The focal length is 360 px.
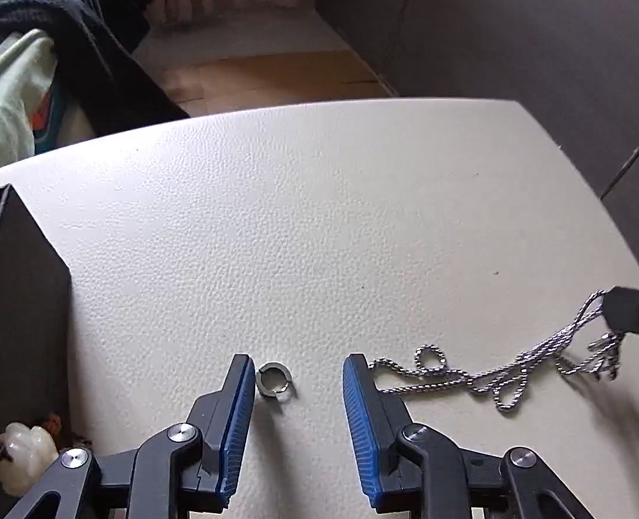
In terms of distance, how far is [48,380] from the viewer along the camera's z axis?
3.74 inches

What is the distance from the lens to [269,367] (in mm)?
129

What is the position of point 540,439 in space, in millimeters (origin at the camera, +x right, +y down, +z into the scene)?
(100, 78, 124)

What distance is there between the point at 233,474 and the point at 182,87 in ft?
3.64

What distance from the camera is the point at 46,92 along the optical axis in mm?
346

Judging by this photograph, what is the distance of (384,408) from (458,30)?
886 millimetres

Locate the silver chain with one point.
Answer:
(499, 380)

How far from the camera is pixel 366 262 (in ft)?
0.53

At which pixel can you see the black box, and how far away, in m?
(24, 309), 0.088 m

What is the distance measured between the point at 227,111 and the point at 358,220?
85.8cm

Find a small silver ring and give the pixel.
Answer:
[274,380]

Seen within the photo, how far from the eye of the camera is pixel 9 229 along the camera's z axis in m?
0.08

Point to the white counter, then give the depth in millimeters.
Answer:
[323,227], 167 millimeters

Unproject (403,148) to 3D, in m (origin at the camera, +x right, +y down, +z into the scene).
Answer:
(0.051, -0.066, 0.205)

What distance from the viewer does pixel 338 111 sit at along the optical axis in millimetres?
216

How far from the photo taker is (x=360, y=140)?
0.667 ft

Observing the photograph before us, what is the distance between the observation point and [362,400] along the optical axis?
0.10m

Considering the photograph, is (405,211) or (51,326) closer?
(51,326)

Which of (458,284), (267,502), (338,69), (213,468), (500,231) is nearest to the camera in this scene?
(213,468)

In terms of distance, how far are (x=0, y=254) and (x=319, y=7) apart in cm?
164.4

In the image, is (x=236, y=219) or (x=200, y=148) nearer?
(x=236, y=219)
